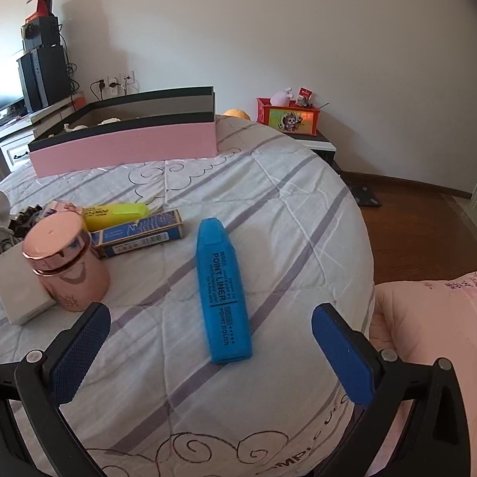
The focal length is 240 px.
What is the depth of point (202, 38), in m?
1.018
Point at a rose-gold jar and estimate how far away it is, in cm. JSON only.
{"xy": [57, 247], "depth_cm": 11.4}
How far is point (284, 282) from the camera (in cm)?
15.0
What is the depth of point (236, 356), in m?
0.110
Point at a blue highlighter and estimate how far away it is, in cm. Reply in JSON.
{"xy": [221, 293], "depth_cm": 13.4}
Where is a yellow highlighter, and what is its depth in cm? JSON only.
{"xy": [98, 217], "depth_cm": 19.4}
